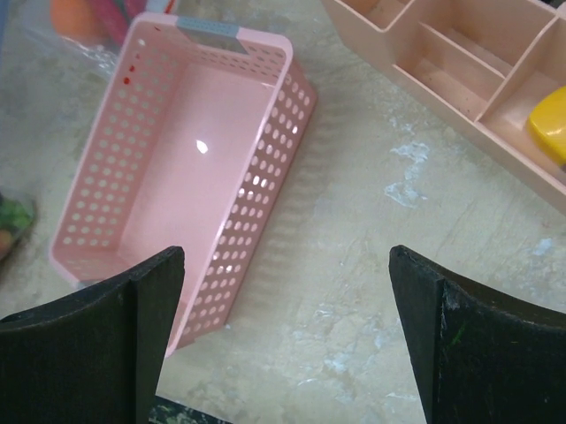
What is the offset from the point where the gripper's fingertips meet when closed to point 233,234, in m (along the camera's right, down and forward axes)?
(-0.048, 0.000, 0.162)

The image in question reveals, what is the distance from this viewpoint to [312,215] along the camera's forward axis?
0.345 meters

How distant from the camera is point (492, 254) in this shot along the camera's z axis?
0.904 ft

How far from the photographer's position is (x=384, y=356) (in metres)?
0.303

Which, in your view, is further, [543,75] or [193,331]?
[193,331]

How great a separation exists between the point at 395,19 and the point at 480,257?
19.2cm

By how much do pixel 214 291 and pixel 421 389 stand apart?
23.4 cm

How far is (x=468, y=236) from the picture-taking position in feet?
0.934

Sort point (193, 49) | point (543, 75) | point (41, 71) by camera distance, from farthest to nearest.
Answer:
point (41, 71), point (193, 49), point (543, 75)

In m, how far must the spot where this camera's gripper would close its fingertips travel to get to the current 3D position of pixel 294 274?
0.202

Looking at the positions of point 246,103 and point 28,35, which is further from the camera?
point 28,35

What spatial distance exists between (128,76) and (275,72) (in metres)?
0.168

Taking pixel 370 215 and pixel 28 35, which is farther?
pixel 28 35

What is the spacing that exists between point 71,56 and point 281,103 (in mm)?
459

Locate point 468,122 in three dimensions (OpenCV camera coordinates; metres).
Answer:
(0.133, -0.070, 0.256)

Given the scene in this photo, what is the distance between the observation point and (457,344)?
0.090 meters

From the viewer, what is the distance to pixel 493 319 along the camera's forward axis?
7.4 centimetres

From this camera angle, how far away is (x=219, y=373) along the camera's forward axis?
372mm

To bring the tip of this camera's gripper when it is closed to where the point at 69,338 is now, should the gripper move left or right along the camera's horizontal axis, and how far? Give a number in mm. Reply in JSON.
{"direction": "left", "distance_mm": 45}

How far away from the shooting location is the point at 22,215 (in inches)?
20.91

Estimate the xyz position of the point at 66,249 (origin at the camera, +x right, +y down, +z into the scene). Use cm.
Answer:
(-25.5, 3.8, 39.5)

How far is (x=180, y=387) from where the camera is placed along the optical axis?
392mm

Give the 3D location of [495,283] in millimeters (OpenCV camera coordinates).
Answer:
(164, 53, 272)

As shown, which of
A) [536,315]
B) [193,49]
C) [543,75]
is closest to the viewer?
[536,315]

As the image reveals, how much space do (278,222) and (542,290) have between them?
23.2cm

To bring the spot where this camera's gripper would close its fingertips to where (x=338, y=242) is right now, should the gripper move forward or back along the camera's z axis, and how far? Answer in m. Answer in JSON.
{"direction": "forward", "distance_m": 0.181}

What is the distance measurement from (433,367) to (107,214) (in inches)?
16.47
